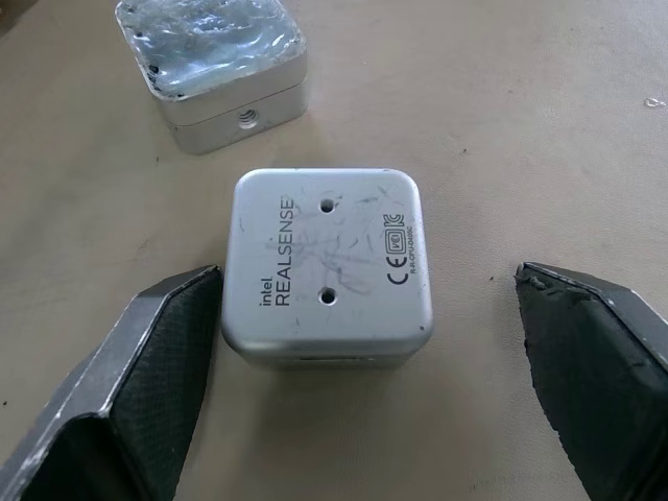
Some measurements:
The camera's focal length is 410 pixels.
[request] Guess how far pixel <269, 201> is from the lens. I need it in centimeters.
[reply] approx. 9.0 cm
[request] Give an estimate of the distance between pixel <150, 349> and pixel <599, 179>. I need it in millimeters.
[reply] approx. 126 mm
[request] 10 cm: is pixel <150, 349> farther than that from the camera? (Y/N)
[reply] N
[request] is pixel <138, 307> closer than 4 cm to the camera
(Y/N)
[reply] N
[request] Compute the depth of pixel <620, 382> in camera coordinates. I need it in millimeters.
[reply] approx. 63 mm
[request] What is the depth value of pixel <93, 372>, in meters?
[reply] approx. 0.061 m
